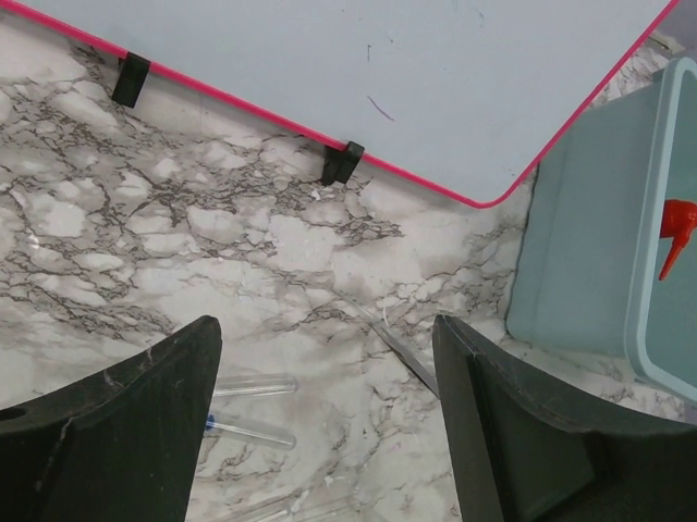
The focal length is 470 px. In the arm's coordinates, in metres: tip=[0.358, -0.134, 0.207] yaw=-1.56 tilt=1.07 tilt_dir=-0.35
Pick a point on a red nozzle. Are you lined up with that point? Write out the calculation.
Red nozzle: at (682, 216)
Spot straight below the gripper: (177, 318)
Gap right in the picture: about 0.373 m
Gap up in the picture: about 0.084 m
Picture right, in the arm's axes = (cos(yaw), sin(yaw)) = (cos(-1.56), sin(-1.56)) = (0.011, -1.000)
Picture up, in the arm's axes = (-sin(yaw), cos(yaw)) = (1.000, 0.011)
Move = gap right * picture right + gap up * picture up = 0.373 * (0.011, -1.000) + 0.084 * (1.000, 0.011) = (0.088, -0.372) m
New position = tip + move = (0.358, -0.134) + (0.088, -0.372) = (0.446, -0.506) m
Length of the move = sqrt(0.088^2 + (-0.372)^2) = 0.382 m
Lined up (within 0.02 m)? 0.382 >= 0.02, so no
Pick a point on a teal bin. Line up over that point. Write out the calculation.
Teal bin: at (657, 147)
Spot straight below the gripper: (177, 318)
Gap right in the picture: about 0.344 m
Gap up in the picture: about 0.140 m
Picture right, in the arm's axes = (cos(yaw), sin(yaw)) = (cos(-1.56), sin(-1.56)) = (0.011, -1.000)
Picture up, in the arm's axes = (-sin(yaw), cos(yaw)) = (1.000, 0.011)
Move = gap right * picture right + gap up * picture up = 0.344 * (0.011, -1.000) + 0.140 * (1.000, 0.011) = (0.144, -0.342) m
New position = tip + move = (0.358, -0.134) + (0.144, -0.342) = (0.502, -0.476) m
Length of the move = sqrt(0.144^2 + (-0.342)^2) = 0.371 m
Lined up already (within 0.02 m)? 0.371 >= 0.02, so no
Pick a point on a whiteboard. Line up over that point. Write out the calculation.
Whiteboard: at (451, 82)
Spot straight below the gripper: (177, 318)
Gap right in the picture: about 0.158 m
Gap up in the picture: about 0.166 m
Picture right, in the arm's axes = (cos(yaw), sin(yaw)) = (cos(-1.56), sin(-1.56)) = (0.011, -1.000)
Picture up, in the arm's axes = (-sin(yaw), cos(yaw)) = (1.000, 0.011)
Move = gap right * picture right + gap up * picture up = 0.158 * (0.011, -1.000) + 0.166 * (1.000, 0.011) = (0.168, -0.156) m
New position = tip + move = (0.358, -0.134) + (0.168, -0.156) = (0.526, -0.290) m
Length of the move = sqrt(0.168^2 + (-0.156)^2) = 0.229 m
Lined up already (within 0.02 m)? 0.229 >= 0.02, so no
